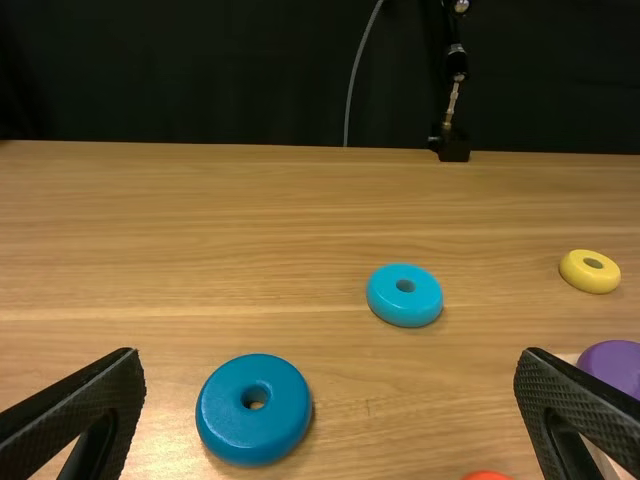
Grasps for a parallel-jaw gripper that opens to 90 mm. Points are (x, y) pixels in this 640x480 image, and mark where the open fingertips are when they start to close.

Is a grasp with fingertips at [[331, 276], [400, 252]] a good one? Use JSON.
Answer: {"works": false, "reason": "misses"}

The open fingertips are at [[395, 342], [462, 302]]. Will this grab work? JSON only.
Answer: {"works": false, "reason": "slips"}

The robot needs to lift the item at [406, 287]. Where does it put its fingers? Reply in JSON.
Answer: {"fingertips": [[354, 287], [453, 314]]}

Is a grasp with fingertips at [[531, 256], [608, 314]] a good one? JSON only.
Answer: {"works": false, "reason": "slips"}

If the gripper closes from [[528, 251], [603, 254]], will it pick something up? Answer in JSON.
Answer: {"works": false, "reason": "misses"}

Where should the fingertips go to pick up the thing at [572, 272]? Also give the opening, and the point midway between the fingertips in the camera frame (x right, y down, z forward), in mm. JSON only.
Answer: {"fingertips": [[547, 259], [628, 295]], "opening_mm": 70, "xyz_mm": [248, 37, 365]}

